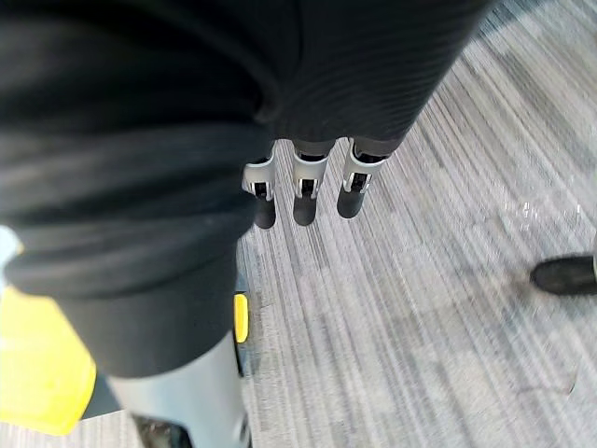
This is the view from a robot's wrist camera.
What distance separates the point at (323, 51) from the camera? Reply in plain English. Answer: I'd say 57mm.
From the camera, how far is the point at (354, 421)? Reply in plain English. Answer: Estimated at 561mm.
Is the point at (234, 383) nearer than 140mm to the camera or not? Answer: yes
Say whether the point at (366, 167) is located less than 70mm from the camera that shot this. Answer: no
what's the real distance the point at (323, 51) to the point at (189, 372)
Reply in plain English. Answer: I get 76mm.
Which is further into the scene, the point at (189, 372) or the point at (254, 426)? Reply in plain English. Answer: The point at (254, 426) is further.
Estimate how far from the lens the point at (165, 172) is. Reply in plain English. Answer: I'd estimate 50mm.
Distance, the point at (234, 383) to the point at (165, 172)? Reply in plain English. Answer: The distance is about 60mm.
